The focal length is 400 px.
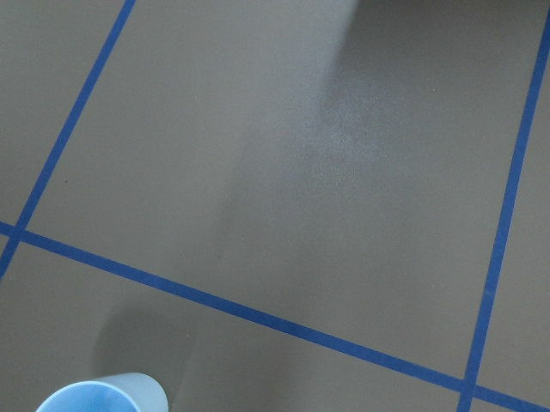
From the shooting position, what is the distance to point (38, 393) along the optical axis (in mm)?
318

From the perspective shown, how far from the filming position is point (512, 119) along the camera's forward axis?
36.5 cm

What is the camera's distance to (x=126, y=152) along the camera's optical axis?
360 millimetres

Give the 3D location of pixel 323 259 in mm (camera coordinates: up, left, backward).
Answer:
(-47, -41, -340)

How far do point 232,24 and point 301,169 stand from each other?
16.1 centimetres

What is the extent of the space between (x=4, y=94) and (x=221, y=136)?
209 millimetres

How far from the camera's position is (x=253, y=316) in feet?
1.085

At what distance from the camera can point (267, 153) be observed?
1.178 ft

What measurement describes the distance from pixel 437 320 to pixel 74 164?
0.344m

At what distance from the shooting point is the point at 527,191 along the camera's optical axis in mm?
351

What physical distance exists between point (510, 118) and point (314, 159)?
0.186 metres

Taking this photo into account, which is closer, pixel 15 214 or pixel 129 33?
pixel 15 214

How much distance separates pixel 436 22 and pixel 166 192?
1.002 feet

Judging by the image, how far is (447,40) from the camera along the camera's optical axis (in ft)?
1.251

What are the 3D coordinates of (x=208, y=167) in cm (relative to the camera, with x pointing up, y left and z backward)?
(3.3, 6.0, -35.7)

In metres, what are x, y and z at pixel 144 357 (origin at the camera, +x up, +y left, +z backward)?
(-0.125, 0.107, -0.324)

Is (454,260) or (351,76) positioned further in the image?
(351,76)

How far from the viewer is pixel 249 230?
34.5cm

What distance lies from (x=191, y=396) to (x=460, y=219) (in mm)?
271

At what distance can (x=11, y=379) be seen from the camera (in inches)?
12.61

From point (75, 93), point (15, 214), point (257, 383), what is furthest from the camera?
point (75, 93)

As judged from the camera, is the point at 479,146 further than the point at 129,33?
No

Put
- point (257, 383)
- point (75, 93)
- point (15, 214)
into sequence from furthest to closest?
point (75, 93) → point (15, 214) → point (257, 383)
